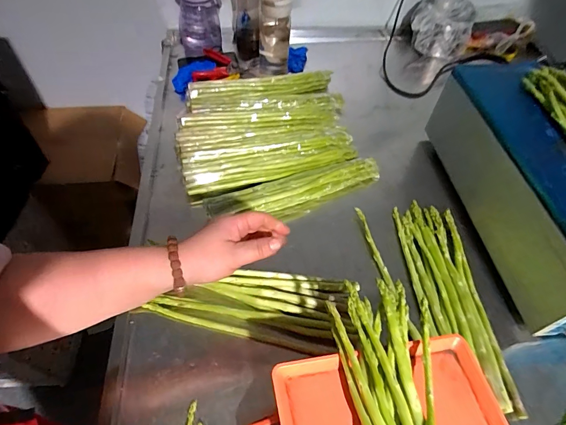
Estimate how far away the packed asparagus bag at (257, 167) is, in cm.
74.4
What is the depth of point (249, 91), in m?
0.88
